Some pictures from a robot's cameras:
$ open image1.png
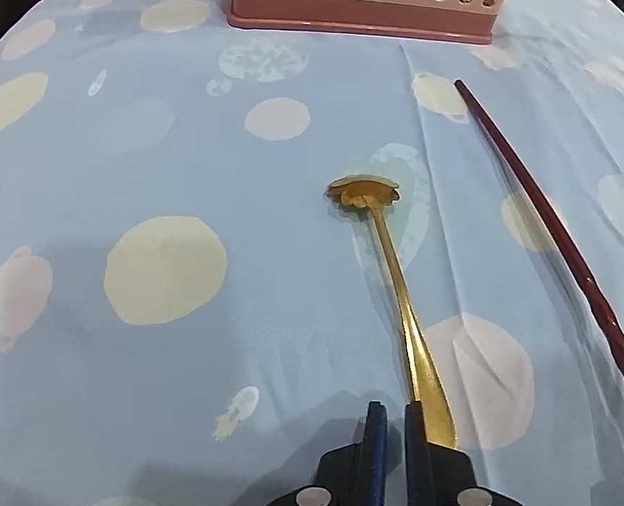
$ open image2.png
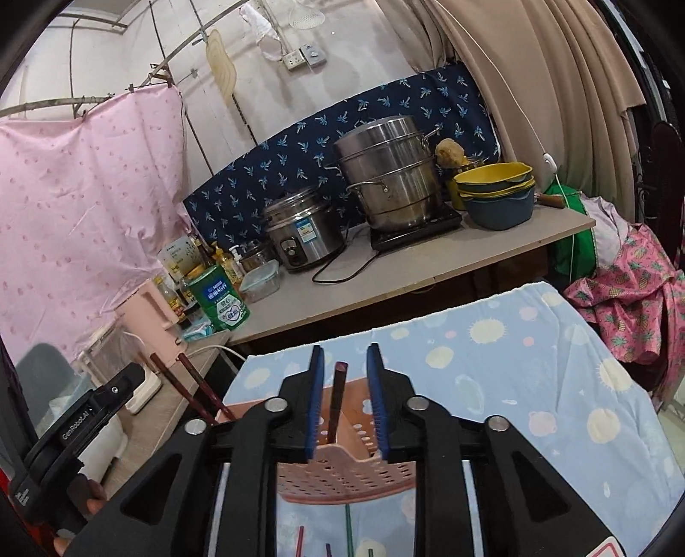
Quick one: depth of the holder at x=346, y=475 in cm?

20.0 centimeters from the camera.

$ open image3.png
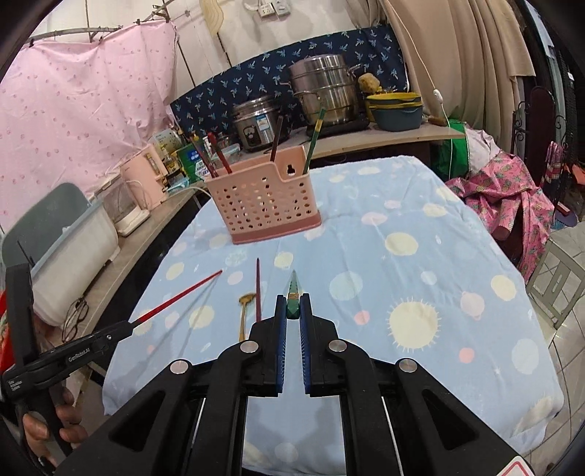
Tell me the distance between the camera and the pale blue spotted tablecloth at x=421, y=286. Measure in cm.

Roughly 25.6 centimeters from the viewpoint.

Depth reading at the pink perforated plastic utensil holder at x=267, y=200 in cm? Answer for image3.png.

Close to 39.2 centimeters.

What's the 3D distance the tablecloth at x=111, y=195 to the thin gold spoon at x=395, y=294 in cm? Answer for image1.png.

Around 12.3 centimeters.

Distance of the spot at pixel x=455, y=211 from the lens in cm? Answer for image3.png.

Its depth is about 34.0 centimeters.

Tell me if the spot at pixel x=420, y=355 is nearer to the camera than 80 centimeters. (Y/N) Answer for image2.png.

Y

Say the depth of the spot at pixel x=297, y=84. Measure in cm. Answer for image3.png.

The spot at pixel x=297, y=84 sits about 78.9 centimeters away.

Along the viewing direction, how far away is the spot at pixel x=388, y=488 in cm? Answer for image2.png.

The camera is 22.3 centimeters from the spot at pixel x=388, y=488.

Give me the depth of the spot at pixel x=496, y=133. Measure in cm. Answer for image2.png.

Around 75.7 centimeters.

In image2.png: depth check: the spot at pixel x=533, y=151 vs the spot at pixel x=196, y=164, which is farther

The spot at pixel x=196, y=164, I'd say.

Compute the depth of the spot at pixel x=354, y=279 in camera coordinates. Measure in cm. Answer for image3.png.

Close to 30.1 centimeters.

